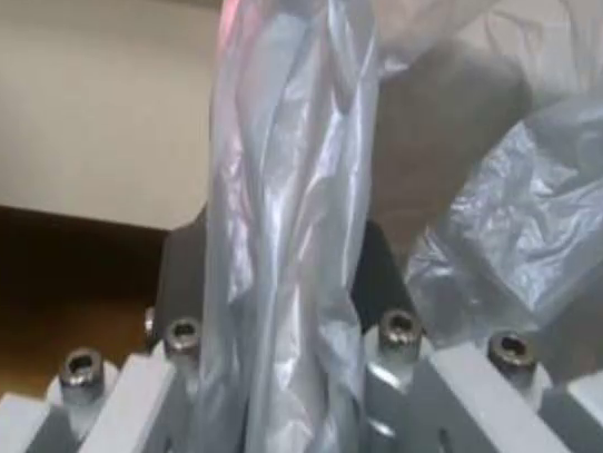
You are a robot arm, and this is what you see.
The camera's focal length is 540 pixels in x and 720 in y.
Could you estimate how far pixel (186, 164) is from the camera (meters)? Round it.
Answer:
0.38 m
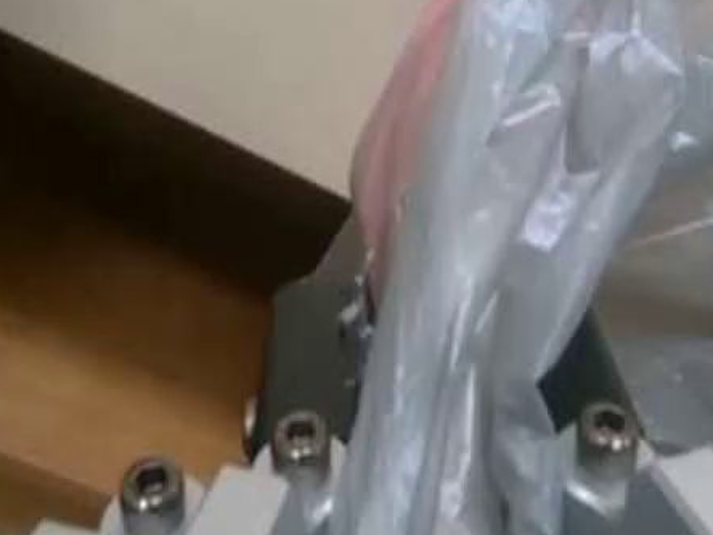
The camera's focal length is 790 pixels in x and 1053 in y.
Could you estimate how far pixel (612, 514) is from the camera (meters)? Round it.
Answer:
0.10 m
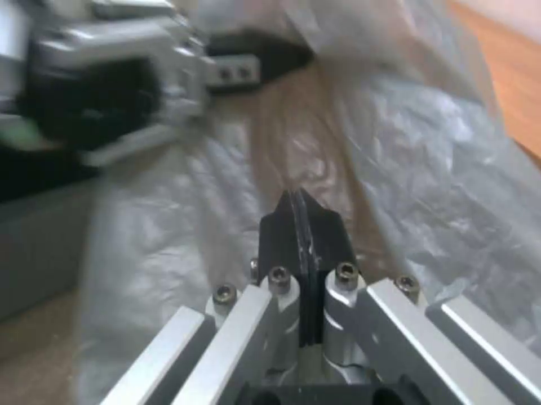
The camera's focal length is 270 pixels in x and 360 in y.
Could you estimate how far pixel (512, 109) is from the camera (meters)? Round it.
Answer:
0.28 m
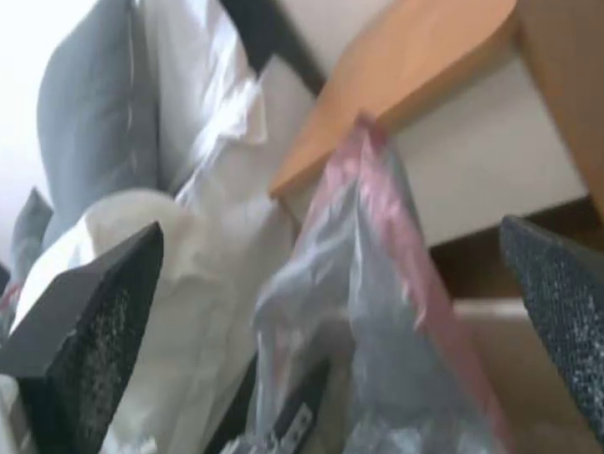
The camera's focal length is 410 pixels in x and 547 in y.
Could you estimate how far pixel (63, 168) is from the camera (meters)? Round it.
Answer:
0.71 m
